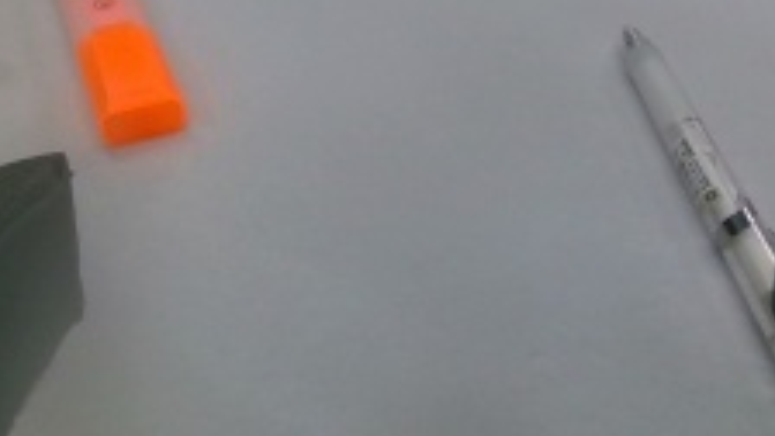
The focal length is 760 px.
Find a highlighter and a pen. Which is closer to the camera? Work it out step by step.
Highlighter: at (136, 105), depth ≈ 20.4 cm
Pen: at (745, 240), depth ≈ 17.6 cm
Comparison: 17.6 < 20.4
Closer to the camera: pen
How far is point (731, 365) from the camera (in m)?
0.158
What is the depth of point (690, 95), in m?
0.232
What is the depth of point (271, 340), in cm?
16.1
